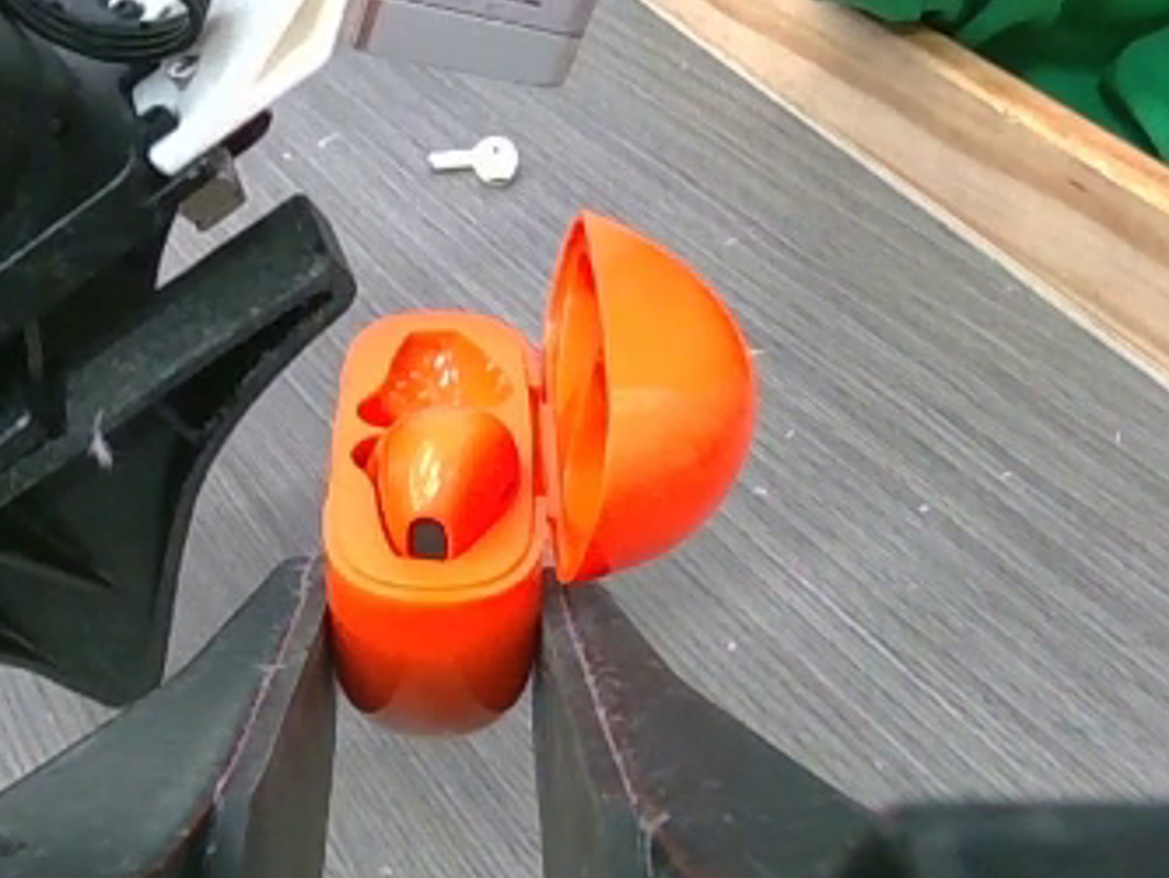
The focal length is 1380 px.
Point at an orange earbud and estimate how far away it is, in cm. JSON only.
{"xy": [446, 466], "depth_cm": 12.3}
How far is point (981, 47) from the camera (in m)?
0.454
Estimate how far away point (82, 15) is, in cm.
21.7
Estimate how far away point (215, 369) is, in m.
0.218
